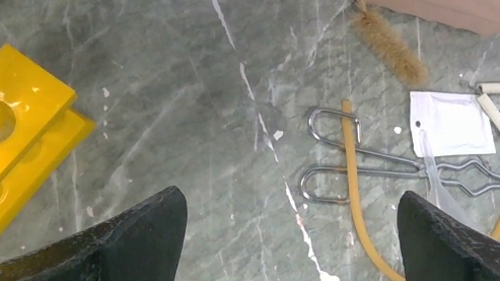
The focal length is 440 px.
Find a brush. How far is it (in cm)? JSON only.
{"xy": [382, 39], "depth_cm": 39.4}
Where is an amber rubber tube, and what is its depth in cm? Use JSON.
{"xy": [349, 140], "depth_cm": 36.0}
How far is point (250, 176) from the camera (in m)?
0.335
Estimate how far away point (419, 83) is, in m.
0.409
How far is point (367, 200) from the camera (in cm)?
37.0
